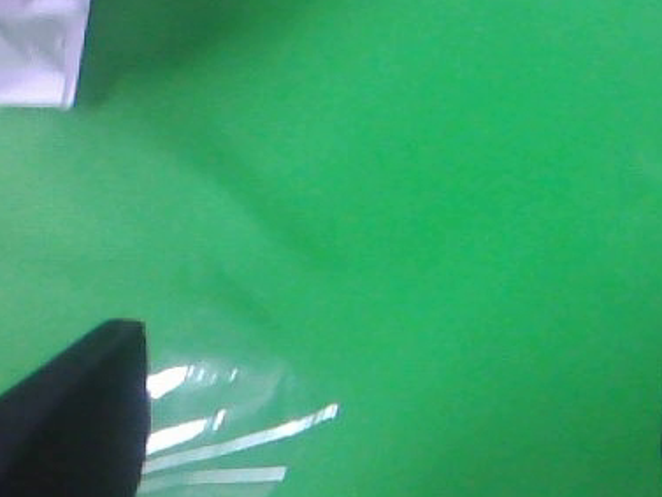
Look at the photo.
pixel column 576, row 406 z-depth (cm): 29.9
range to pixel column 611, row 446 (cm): 29.7
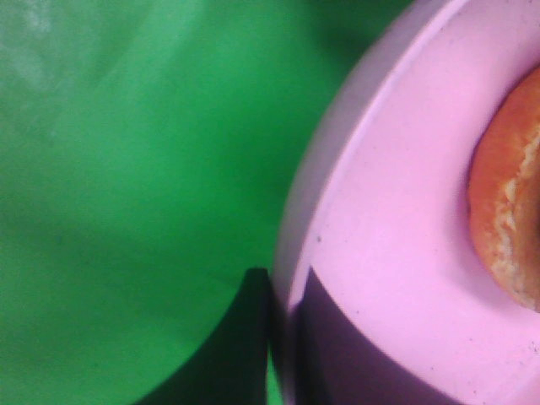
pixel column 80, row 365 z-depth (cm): 21.4
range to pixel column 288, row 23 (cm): 20.1
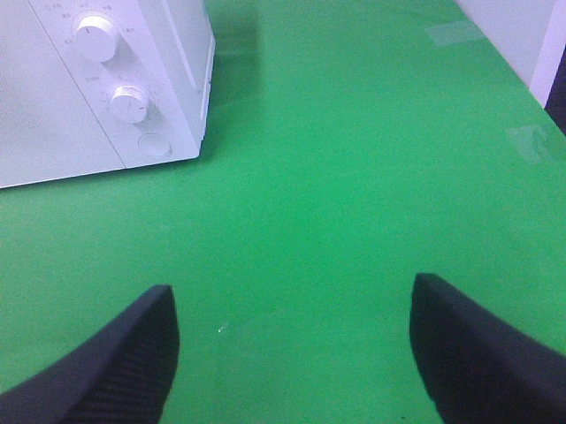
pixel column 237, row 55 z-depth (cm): 68.1
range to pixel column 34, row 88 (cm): 44.4
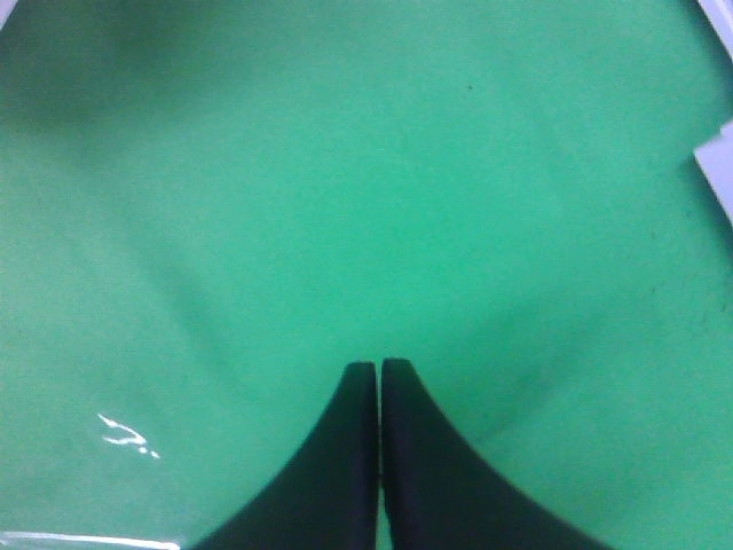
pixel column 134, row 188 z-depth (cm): 21.2
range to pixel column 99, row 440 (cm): 21.2
